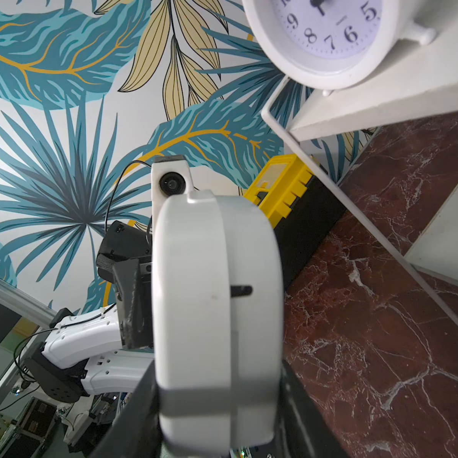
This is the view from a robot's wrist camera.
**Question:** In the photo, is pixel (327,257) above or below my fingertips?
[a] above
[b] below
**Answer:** a

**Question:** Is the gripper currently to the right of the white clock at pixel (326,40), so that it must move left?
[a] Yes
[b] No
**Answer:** b

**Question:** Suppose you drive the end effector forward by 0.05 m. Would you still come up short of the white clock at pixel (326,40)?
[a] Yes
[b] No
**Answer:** a

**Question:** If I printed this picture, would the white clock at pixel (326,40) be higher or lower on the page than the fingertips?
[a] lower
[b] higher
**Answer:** b

